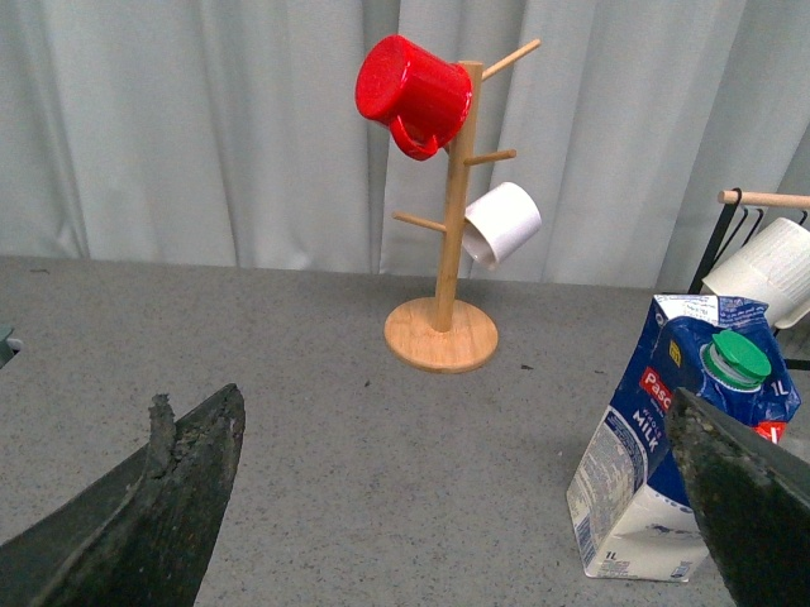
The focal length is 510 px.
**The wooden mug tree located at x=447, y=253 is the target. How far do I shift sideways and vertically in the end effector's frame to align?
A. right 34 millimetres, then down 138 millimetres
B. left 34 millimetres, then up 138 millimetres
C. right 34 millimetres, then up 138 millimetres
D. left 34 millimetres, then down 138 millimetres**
A

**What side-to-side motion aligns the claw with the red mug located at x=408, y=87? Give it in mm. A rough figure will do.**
Left 7 millimetres

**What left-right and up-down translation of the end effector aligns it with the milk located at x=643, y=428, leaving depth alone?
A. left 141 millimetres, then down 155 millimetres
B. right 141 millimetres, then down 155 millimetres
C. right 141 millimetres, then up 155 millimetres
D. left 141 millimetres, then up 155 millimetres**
B

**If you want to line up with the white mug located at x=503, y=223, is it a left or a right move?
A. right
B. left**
A

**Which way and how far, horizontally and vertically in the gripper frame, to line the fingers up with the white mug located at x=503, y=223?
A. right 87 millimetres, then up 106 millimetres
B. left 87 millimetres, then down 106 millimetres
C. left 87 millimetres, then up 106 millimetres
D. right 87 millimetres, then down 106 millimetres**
D

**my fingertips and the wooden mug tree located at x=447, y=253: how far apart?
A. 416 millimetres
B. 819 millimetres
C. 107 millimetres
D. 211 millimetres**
A

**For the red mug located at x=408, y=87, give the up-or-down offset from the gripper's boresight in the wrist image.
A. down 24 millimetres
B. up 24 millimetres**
B

